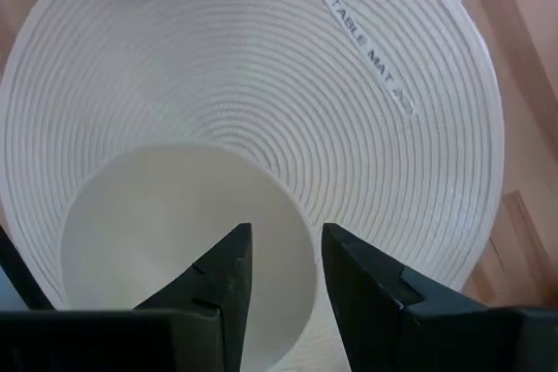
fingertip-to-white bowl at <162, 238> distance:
0.185 m.
